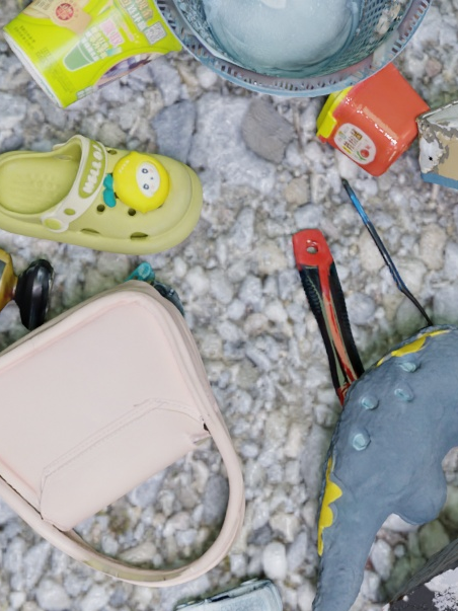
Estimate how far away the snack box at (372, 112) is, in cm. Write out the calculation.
Endpoints: (393, 65), (320, 140)
Physical size ~ 9.5 cm
Size in the image = sqrt((393 - 320)**2 + (140 - 65)**2) = 105 px
Focal length ~ 930 px
Depth = focal length * physical size / size in the image = 930 * 9.5 / 105 = 84.1 cm
